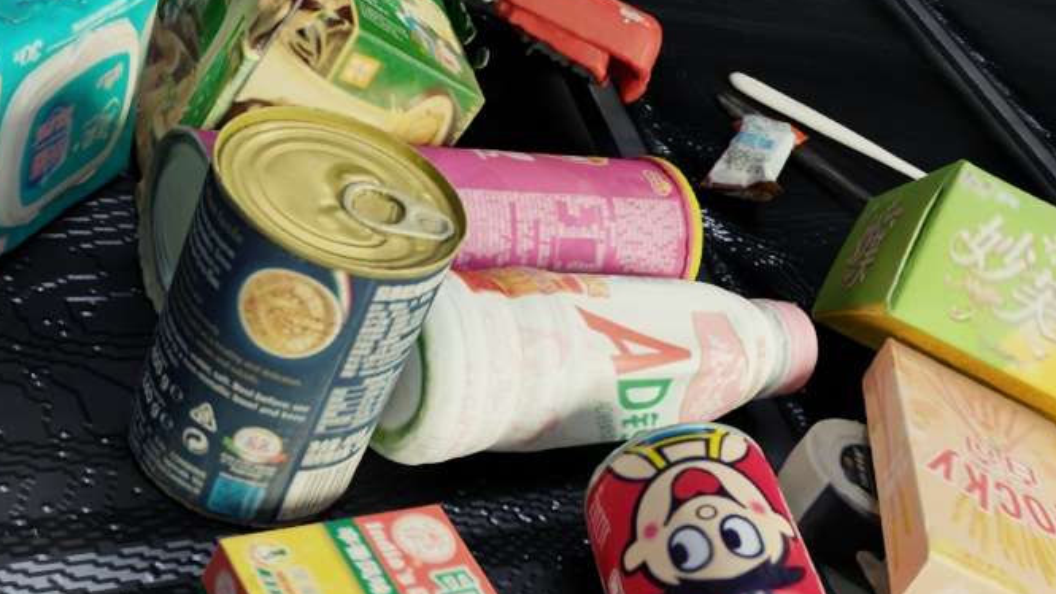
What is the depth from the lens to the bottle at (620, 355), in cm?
54.6
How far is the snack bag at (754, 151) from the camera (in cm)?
79.2
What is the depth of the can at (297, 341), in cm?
44.6
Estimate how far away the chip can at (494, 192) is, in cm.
55.8
